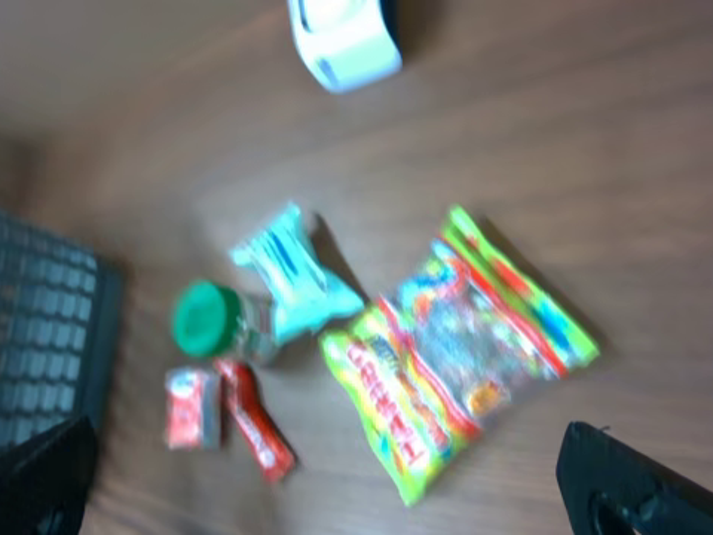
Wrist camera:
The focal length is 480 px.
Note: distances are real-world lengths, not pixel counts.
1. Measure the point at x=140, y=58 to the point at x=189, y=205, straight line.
The point at x=189, y=205 lies at a distance from the point at x=140, y=58 of about 28.2 centimetres.
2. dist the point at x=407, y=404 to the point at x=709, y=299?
The direct distance between the point at x=407, y=404 and the point at x=709, y=299 works out to 20.2 centimetres.
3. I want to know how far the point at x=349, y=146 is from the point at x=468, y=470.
In the real scene, the point at x=349, y=146 and the point at x=468, y=470 are separated by 30.8 centimetres, point to point.
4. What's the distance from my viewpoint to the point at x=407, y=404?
The range from the camera to the point at x=407, y=404 is 35.8 centimetres.
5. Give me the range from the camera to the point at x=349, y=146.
Looking through the camera, the point at x=349, y=146 is about 47.9 centimetres away.
